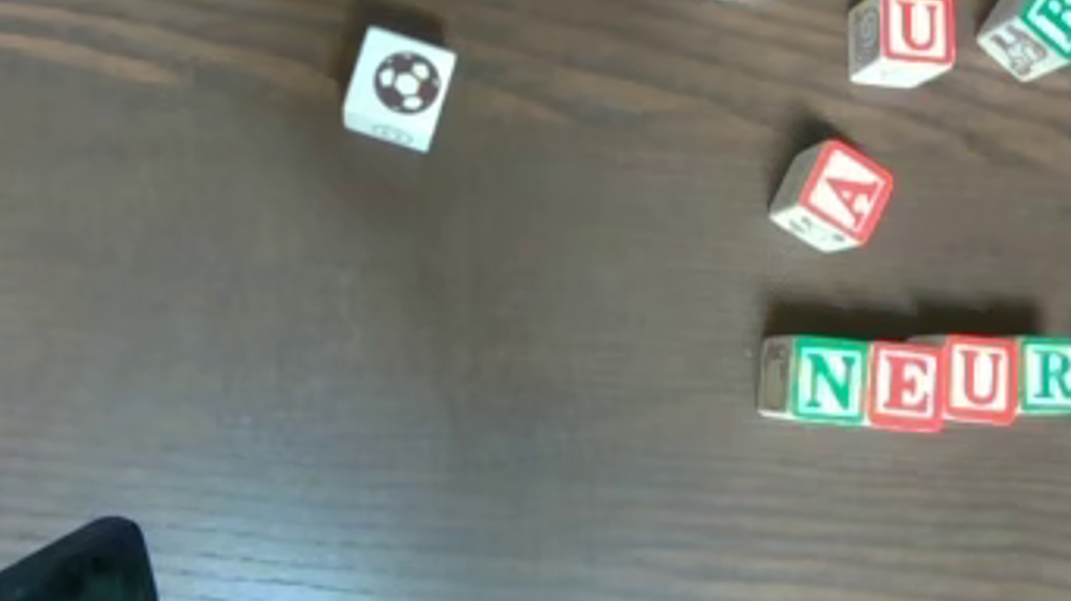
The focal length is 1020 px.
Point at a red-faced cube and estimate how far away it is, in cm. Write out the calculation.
Pixel: (906, 17)
Edge pixels: (850, 35), (953, 35)
Size in the image = 953 − 850 = 103 px
True size ≈ 3.9 cm
Depth = focal length × true size ÷ size in the image = 1020 × 3.9 ÷ 103 = 38.6 cm
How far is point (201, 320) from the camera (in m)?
0.338
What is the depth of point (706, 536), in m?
0.370
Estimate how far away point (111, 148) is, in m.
0.338
